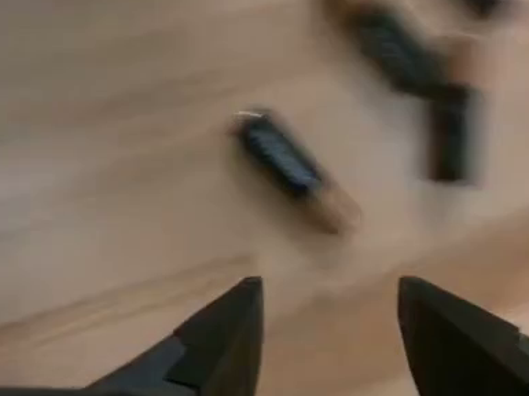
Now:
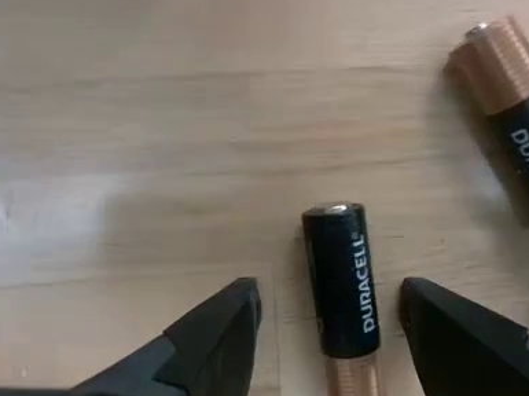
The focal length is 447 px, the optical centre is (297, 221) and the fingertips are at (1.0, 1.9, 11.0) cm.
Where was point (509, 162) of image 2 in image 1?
[371, 61]
